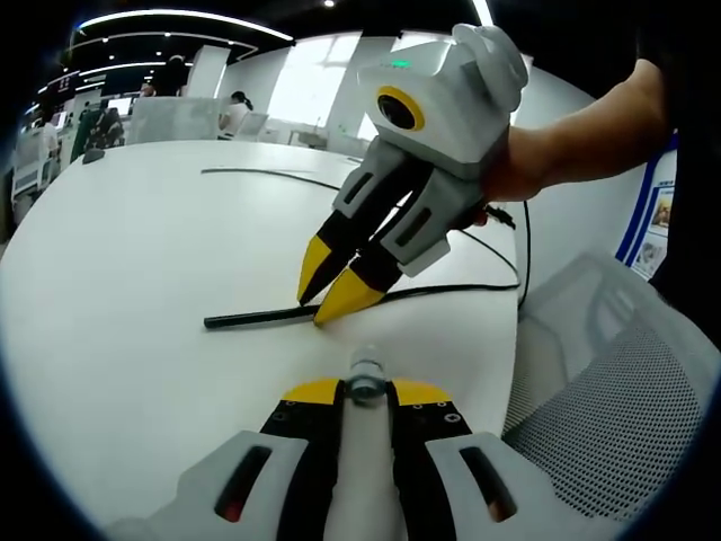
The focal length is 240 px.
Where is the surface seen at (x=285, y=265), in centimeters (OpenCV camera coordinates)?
(-7.2, -0.7, 20.9)

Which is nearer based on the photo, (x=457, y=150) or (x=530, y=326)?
(x=457, y=150)

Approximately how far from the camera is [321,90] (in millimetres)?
2959

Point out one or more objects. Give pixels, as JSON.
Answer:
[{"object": "cable", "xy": [254, 318]}]

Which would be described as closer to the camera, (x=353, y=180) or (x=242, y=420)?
(x=242, y=420)

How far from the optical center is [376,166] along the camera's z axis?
14.7 cm

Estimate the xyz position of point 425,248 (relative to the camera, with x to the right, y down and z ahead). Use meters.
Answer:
(0.033, -0.013, 0.129)

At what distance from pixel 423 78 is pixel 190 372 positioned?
0.177 m

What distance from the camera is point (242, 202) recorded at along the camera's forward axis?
298mm

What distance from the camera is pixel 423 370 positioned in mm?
157

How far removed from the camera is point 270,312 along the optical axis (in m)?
0.151

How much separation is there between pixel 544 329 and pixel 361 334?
0.282 metres

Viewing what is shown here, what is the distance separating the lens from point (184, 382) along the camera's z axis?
88 mm

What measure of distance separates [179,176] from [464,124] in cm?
46.3

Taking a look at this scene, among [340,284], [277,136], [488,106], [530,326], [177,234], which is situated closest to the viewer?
[488,106]

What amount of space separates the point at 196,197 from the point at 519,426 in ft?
1.489

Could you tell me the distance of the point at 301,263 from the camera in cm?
22.1

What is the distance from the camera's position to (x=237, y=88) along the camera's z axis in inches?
158.33
